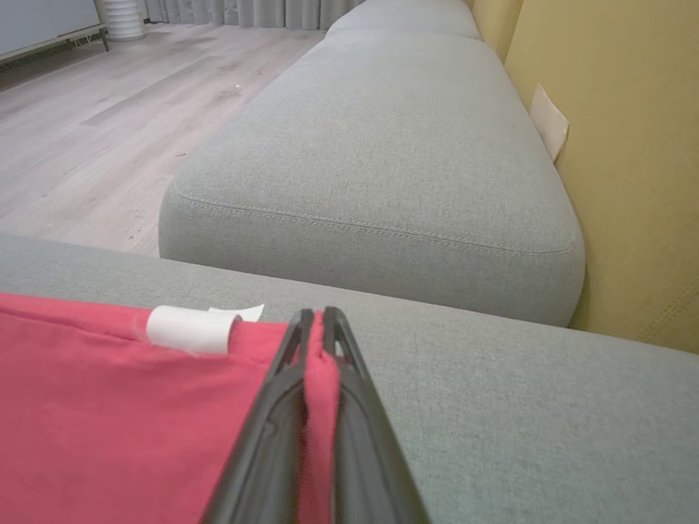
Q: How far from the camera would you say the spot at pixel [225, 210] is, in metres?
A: Approximately 0.445 m.
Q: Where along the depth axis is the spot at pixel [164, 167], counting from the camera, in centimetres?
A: Approximately 119.7 cm.
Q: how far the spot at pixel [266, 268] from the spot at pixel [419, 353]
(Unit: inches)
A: Approximately 10.2 in.
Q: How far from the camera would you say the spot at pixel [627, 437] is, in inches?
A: Approximately 8.4 in.
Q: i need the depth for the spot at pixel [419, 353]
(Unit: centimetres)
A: Approximately 24.7 cm.
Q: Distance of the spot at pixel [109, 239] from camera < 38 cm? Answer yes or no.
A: No.
